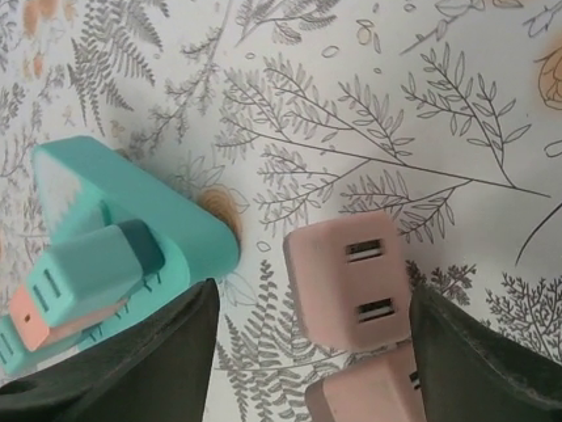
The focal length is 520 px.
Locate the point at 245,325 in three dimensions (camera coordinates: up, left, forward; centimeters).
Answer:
(-5.6, 1.7, 25.1)

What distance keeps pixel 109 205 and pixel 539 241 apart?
19.3 cm

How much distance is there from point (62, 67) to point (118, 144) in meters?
0.099

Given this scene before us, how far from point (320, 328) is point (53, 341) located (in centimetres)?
15.5

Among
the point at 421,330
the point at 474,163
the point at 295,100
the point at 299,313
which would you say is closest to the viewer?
the point at 421,330

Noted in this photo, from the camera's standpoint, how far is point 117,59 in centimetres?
32.1

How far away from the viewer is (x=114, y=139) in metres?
0.335

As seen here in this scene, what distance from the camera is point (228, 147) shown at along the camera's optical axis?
9.74 inches

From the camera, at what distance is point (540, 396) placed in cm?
6.7

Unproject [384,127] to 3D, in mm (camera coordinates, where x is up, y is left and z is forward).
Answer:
(29, -36, 180)

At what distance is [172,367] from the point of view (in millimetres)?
104

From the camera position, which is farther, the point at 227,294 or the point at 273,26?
the point at 227,294

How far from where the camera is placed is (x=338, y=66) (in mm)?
193

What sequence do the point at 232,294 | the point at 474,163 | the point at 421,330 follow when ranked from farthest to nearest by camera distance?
the point at 232,294 > the point at 474,163 > the point at 421,330

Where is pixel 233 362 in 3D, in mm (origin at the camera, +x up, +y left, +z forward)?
(-77, 24, 262)

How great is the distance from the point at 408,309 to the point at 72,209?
0.197 m

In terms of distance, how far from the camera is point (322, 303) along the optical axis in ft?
0.548

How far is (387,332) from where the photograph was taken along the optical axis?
0.158 meters

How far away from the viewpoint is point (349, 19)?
0.187m

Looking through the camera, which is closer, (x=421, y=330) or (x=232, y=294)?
(x=421, y=330)

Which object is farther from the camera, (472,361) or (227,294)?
(227,294)

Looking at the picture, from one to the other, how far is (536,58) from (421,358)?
3.48 inches

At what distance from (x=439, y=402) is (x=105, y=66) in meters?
0.298
